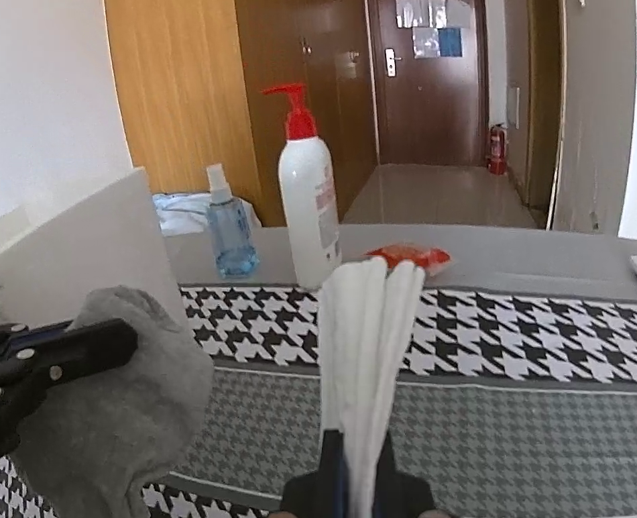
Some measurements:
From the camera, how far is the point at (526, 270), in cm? About 39.6 cm
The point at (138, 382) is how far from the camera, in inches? About 6.0 in
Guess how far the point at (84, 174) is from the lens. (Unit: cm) About 137.4 cm
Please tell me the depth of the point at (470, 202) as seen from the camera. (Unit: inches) About 108.8 in
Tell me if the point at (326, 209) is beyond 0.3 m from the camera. Yep
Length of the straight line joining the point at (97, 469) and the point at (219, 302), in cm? About 28.4 cm
